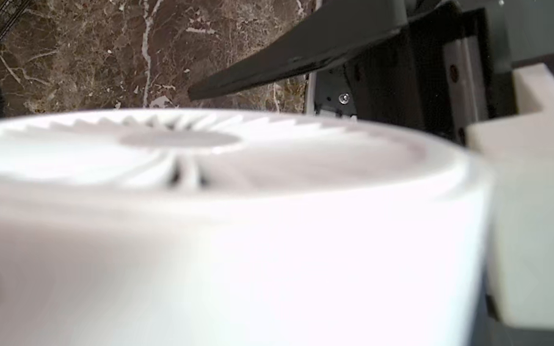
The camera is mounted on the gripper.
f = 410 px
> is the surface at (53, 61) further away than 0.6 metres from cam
no
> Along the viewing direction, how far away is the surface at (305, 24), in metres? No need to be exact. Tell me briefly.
The surface at (305, 24) has a depth from the camera of 0.15 metres.
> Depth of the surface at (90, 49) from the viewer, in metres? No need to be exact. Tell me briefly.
The camera is separated from the surface at (90, 49) by 0.48 metres.
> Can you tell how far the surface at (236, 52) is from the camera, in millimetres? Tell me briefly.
The surface at (236, 52) appears at a camera distance of 551 millimetres.
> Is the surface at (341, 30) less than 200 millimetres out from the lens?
yes
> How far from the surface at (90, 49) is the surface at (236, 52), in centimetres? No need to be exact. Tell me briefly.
Straight-line distance, the surface at (236, 52) to the surface at (90, 49): 19 centimetres.
